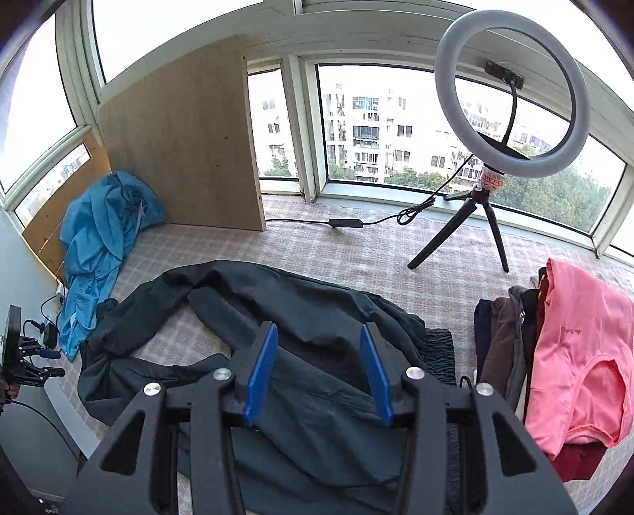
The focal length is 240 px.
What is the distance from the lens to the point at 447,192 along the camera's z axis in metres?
0.51

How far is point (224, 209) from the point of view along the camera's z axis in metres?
0.49

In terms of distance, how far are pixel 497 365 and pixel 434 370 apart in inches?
3.45

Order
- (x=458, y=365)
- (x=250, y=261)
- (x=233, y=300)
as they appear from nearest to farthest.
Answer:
(x=458, y=365)
(x=233, y=300)
(x=250, y=261)

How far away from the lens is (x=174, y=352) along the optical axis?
1.105 ft

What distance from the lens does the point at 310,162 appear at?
0.50 m

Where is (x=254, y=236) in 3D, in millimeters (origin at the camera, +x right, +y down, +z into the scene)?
(-136, -56, 497)

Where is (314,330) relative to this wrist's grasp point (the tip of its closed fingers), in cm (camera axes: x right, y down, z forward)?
(-0.8, 5.7, 20.1)

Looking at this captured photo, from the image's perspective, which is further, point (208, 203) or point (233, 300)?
point (208, 203)

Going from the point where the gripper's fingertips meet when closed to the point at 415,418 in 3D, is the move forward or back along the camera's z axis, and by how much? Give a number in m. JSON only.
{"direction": "back", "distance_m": 0.075}

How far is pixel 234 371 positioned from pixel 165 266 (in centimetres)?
50.0

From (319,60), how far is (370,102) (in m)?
0.13

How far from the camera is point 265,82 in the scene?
0.40 metres

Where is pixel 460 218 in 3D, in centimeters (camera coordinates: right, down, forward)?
(23.3, -7.4, 35.2)

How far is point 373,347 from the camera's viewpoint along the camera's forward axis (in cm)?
9.2

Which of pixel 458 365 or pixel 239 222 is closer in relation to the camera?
pixel 458 365

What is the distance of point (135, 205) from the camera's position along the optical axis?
50.9 cm

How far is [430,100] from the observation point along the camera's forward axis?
14.36 inches

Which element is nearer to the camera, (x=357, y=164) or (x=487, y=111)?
(x=487, y=111)

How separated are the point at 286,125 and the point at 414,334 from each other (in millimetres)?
477

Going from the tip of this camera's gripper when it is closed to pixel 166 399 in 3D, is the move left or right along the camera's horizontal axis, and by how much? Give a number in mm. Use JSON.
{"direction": "left", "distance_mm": 54}

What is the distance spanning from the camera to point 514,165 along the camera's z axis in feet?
0.81

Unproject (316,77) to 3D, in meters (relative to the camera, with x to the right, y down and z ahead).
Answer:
(-0.008, -0.364, 0.377)

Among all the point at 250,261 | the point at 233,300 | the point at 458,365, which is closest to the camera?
the point at 458,365

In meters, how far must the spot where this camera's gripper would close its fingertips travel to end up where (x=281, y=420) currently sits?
0.20

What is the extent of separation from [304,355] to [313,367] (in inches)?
1.19

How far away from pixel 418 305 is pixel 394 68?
0.44 metres
